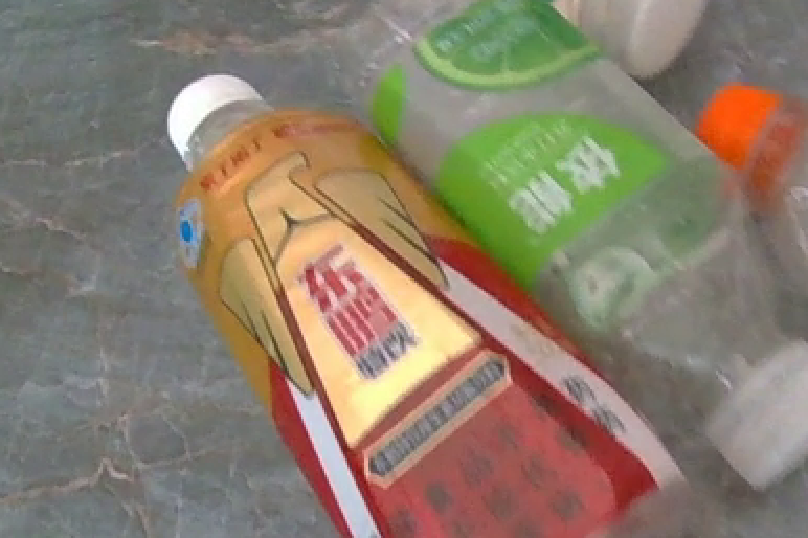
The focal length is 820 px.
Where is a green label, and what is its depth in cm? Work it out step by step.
Location: (509, 40)
Edge pixels: (455, 83), (557, 14)
Size in the image = sqrt((557 - 455)^2 + (83 - 14)^2) = 123 px
True size ≈ 3.2 cm
Depth = focal length * true size / size in the image = 820 * 3.2 / 123 = 21.3 cm
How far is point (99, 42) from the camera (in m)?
0.32
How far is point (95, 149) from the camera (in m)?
0.30
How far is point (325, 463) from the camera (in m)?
0.17
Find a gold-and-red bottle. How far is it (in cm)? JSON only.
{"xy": [490, 480], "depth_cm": 15.9}
